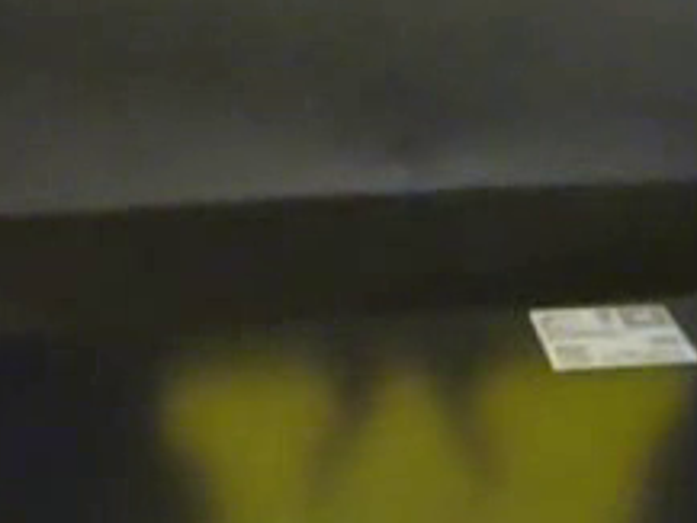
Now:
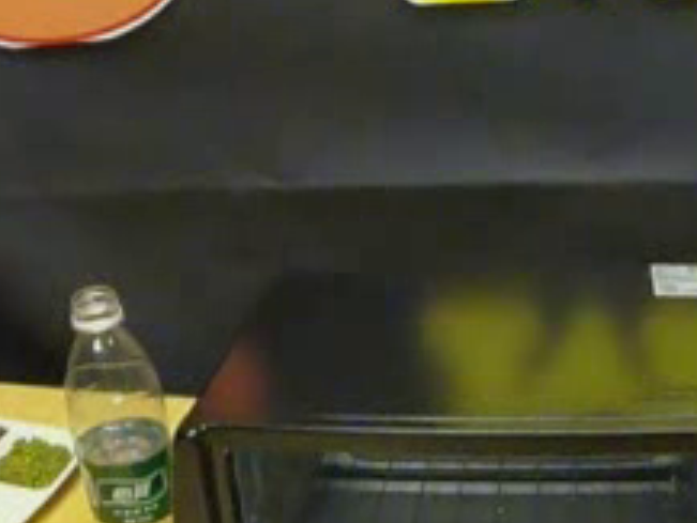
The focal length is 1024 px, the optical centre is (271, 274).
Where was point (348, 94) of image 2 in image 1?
[44, 78]
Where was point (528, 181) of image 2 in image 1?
[298, 192]
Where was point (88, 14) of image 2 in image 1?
out of view
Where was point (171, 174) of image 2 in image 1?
out of view
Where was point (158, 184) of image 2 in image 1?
out of view
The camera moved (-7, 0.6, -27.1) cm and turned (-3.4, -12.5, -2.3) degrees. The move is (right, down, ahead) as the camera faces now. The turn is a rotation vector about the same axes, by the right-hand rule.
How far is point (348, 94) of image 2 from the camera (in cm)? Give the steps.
Same point in image 1: (44, 78)
Lens distortion: too large to triangulate
Estimated depth ≈ 81.3 cm
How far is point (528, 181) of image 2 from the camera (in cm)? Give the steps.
Same point in image 1: (298, 192)
Lens distortion: too large to triangulate
Estimated depth ≈ 79.2 cm
